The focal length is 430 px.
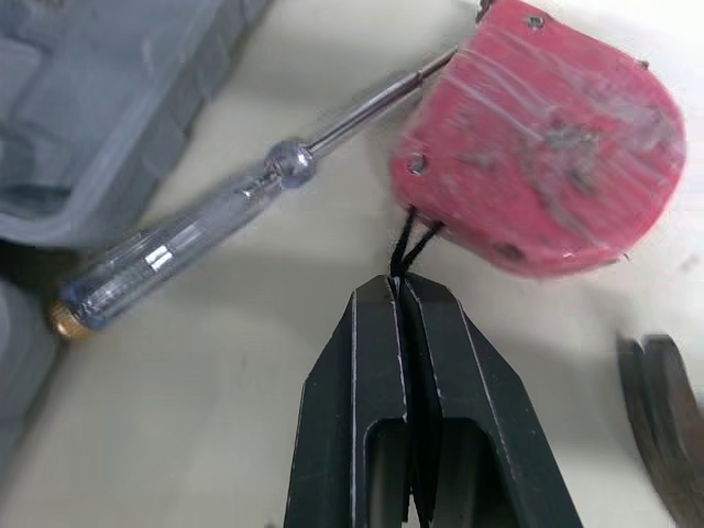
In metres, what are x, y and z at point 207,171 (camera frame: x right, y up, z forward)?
(-0.036, 0.023, 0.108)

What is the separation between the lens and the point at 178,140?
108 mm

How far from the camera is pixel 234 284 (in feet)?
0.34

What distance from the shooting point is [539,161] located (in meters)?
0.09

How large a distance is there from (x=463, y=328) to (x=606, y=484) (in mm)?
52

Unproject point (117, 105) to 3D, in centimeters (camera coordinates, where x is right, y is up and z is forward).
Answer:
(-6.2, 4.2, 11.3)

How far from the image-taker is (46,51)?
120mm

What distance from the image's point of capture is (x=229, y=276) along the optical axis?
0.10 m

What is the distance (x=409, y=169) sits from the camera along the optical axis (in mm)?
93

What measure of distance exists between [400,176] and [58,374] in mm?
90

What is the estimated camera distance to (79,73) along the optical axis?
0.387 ft

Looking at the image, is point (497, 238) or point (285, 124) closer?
point (497, 238)

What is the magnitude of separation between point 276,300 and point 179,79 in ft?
0.19

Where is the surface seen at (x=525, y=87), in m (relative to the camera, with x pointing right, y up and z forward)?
(0.039, 0.039, 0.095)

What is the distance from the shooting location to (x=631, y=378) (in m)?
0.09

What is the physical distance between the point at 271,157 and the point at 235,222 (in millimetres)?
19

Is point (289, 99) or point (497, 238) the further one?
point (289, 99)

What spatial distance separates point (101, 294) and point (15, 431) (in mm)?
33

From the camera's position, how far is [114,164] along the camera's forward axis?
0.09m

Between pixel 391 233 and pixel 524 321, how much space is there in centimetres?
3.8
